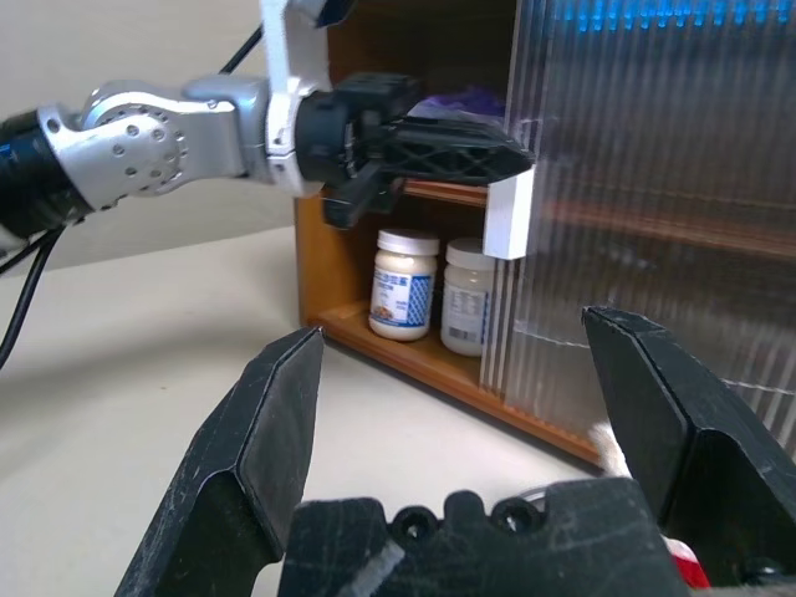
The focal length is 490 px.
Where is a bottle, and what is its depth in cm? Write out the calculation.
Location: (404, 273)
Opposite edges: (397, 340), (410, 230)
Apparent size = sqrt((410 - 397)^2 + (340 - 230)^2) = 111 px
Physical size: about 9.8 cm
Distance = focal length * physical size / apparent size = 490 * 9.8 / 111 = 43.3 cm
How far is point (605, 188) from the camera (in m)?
0.277
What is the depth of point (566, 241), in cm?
29.8
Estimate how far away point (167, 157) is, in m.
0.257
